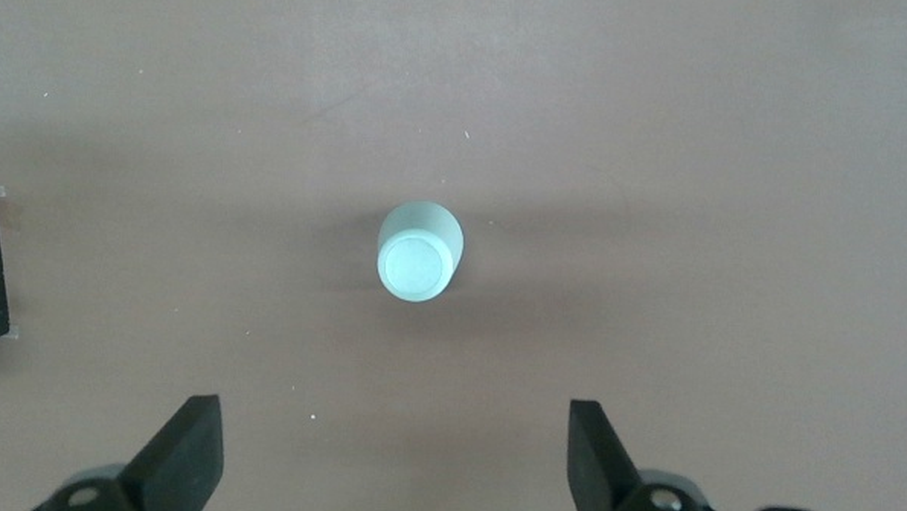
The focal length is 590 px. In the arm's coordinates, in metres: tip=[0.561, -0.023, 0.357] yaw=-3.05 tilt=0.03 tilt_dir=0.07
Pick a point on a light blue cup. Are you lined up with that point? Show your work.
Light blue cup: at (421, 237)
Spot straight below the gripper: (433, 234)
Gap right in the image ≈ -0.008 m
Gap up in the image ≈ -0.001 m
Image right, in the arm's axes = (cos(yaw), sin(yaw)) = (cos(-3.05), sin(-3.05)) = (-0.996, -0.091)
Image up, in the arm's axes = (-sin(yaw), cos(yaw)) = (0.091, -0.996)
Move = gap right * image right + gap up * image up = -0.008 * (-0.996, -0.091) + (-0.001) * (0.091, -0.996) = (0.008, 0.002) m
New position = tip + move = (0.561, -0.023) + (0.008, 0.002) = (0.569, -0.021) m
Length of the move = sqrt(0.008^2 + 0.002^2) = 0.008 m
Lined up (within 0.02 m)? 0.008 < 0.02, so yes
